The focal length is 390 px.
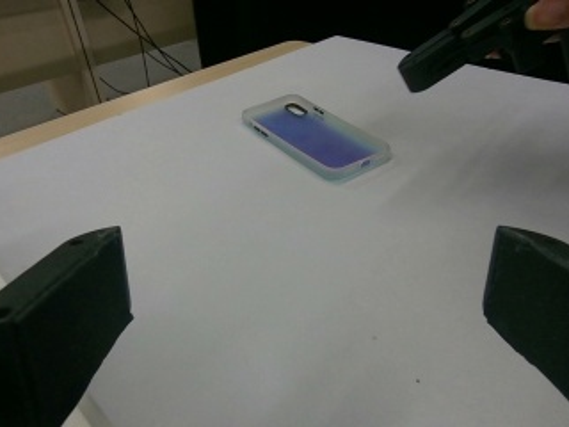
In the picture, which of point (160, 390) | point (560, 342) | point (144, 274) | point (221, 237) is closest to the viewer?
point (560, 342)

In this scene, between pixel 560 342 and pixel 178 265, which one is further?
pixel 178 265

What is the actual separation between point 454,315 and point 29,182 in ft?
1.136

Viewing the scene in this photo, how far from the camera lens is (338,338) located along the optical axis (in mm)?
212

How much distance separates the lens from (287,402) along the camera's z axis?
184 millimetres

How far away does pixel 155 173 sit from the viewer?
13.28 inches

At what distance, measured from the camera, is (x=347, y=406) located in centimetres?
18.3

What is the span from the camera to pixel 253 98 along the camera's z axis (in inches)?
18.03

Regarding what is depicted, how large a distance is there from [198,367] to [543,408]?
0.550 ft

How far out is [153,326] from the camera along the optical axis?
0.216 meters

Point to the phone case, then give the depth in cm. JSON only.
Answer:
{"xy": [317, 136], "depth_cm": 38.2}

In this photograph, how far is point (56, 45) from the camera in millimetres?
1431

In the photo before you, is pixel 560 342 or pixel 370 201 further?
pixel 370 201

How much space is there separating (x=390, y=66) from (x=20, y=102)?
2.281 m

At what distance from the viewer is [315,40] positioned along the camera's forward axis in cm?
130.8

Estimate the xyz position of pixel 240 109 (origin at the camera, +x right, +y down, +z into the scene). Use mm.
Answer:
(-50, -118, 436)

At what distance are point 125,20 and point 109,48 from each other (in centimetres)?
13.3

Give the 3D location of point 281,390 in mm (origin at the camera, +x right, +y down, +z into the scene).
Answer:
(-1, 87, 189)
